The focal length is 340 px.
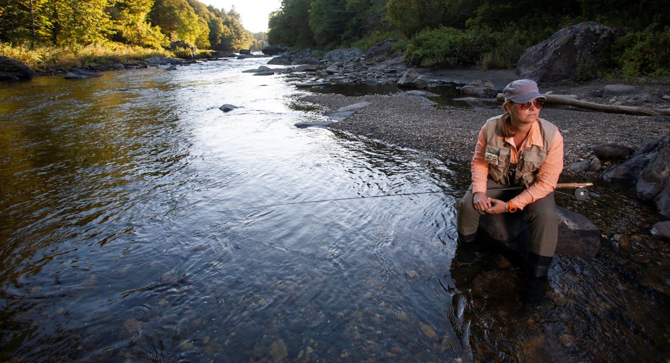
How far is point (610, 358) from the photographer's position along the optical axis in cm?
255

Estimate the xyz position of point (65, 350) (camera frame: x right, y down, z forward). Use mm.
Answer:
(-2137, 1340, 2764)

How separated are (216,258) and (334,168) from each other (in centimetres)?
339

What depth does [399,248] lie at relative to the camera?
13.5 feet

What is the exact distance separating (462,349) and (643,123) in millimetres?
8360

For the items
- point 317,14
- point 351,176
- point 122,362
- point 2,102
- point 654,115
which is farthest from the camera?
point 317,14

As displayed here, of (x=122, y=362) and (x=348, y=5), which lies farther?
(x=348, y=5)

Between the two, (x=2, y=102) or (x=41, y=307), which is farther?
(x=2, y=102)

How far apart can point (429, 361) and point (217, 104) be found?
47.2 ft

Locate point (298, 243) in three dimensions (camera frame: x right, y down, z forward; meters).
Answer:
(-0.45, 0.77, 4.25)

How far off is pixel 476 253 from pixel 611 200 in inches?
108

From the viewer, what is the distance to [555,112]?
10.1 meters

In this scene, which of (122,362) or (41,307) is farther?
(41,307)

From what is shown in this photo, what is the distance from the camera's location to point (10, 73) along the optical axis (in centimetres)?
2254

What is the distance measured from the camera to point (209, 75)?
28.5 meters

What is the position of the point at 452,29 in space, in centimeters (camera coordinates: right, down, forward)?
(858, -1107, 2461)

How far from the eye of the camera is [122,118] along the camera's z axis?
38.9 feet

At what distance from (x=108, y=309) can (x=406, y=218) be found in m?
3.54

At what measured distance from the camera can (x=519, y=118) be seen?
2.97 metres

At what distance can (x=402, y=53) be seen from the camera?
94.4ft

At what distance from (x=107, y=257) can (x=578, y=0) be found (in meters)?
24.6

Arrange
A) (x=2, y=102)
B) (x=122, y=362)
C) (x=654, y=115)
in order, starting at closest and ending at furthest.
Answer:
(x=122, y=362) → (x=654, y=115) → (x=2, y=102)

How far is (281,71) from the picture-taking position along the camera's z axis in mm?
31187
